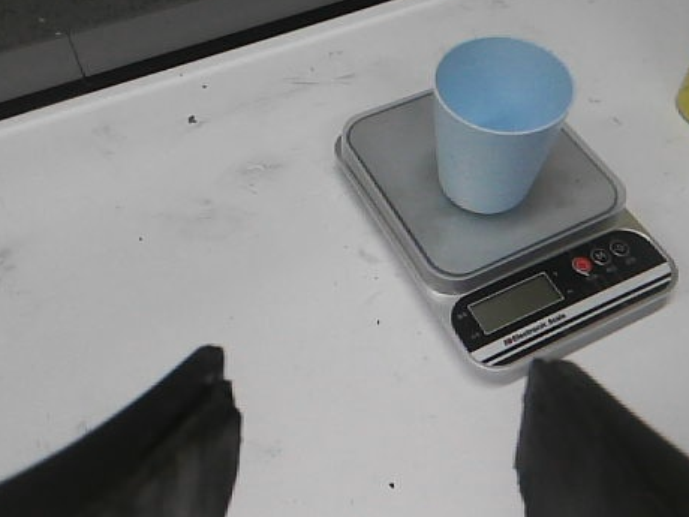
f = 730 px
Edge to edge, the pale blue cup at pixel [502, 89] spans 67 millimetres.
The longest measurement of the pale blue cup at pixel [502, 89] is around 98 millimetres.
